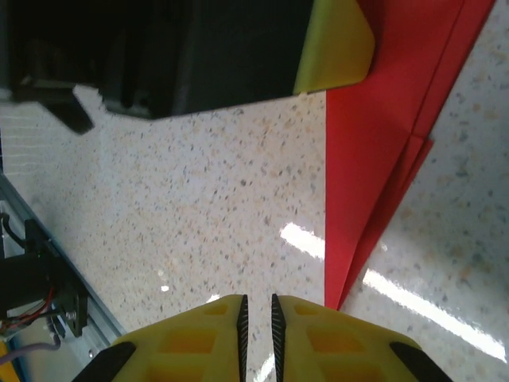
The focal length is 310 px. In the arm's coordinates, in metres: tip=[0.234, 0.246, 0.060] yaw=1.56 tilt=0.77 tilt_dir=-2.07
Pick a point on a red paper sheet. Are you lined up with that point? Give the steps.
Red paper sheet: at (380, 118)
Spot straight below the gripper: (340, 262)
Error right in the image ≈ 0.015 m
Error up in the image ≈ 0.058 m
Image right, in the arm's axes = (cos(yaw), sin(yaw)) = (cos(1.56), sin(1.56)) = (0.011, 1.000)
Image up, in the arm's axes = (-sin(yaw), cos(yaw)) = (-1.000, 0.011)
Move = error right × image right + error up × image up = 0.015 × (0.011, 1.000) + 0.058 × (-1.000, 0.011) = (-0.058, 0.016) m
Target = tip + move = (0.234, 0.246) + (-0.058, 0.016) = (0.176, 0.262) m
Distance to move = √((-0.058)² + 0.016²) = 0.060 m
Lined up (within 0.02 m)? 0.060 ≥ 0.02, so no
